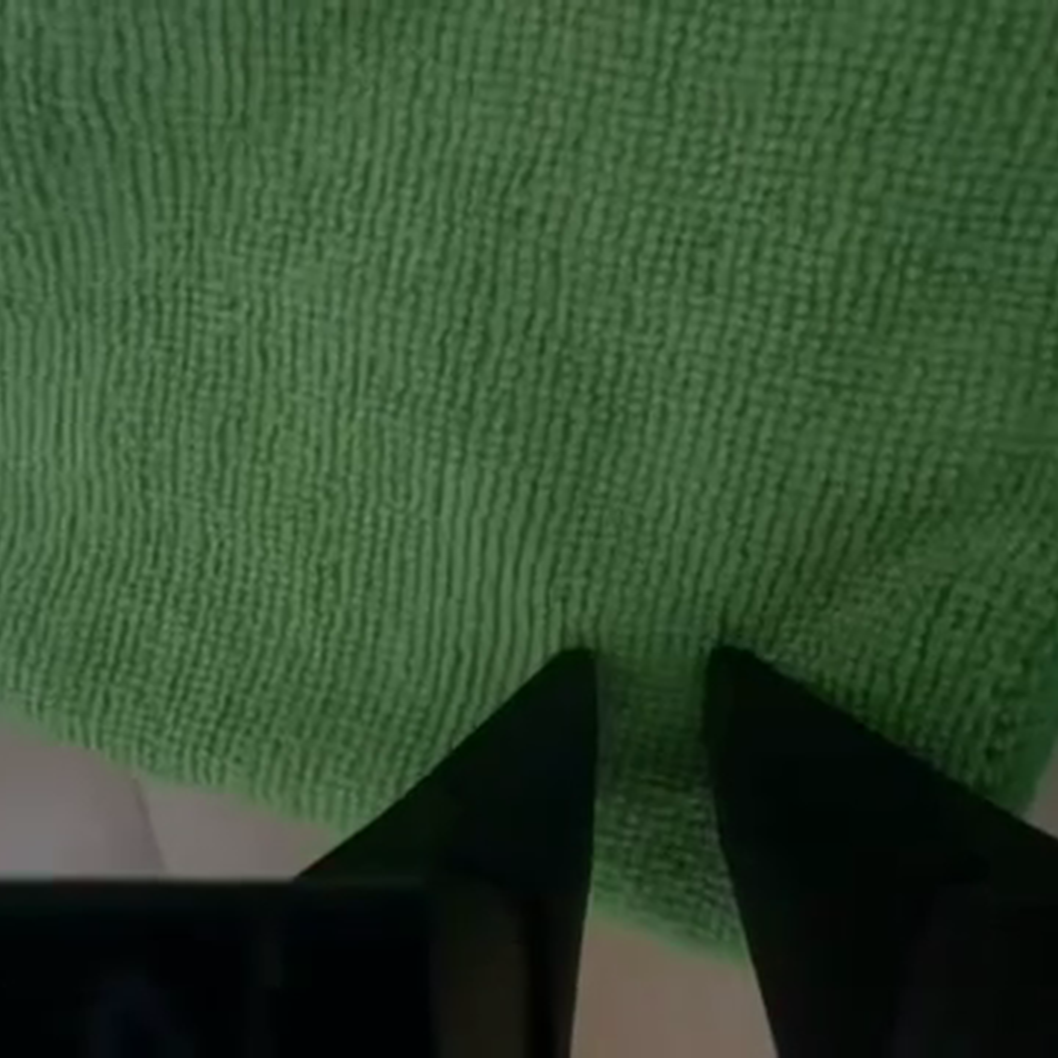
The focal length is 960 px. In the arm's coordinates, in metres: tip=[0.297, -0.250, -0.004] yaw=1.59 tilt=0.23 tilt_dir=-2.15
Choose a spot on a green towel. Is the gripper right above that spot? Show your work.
Green towel: at (271, 357)
Going straight down, the gripper lands at: (670, 689)
Offset right in the image ≈ -0.048 m
Offset up in the image ≈ 0.039 m
Image right, in the arm's axes = (cos(yaw), sin(yaw)) = (cos(1.59), sin(1.59)) = (-0.019, 1.000)
Image up, in the arm's axes = (-sin(yaw), cos(yaw)) = (-1.000, -0.019)
Move = offset right · image right + offset up · image up = -0.048 · (-0.019, 1.000) + 0.039 · (-1.000, -0.019) = (-0.038, -0.049) m
New position = tip + move = (0.297, -0.250) + (-0.038, -0.049) = (0.259, -0.299) m
Distance to move = √((-0.038)² + (-0.049)²) = 0.062 m
Lined up (within 0.02 m)? 0.062 ≥ 0.02, so no
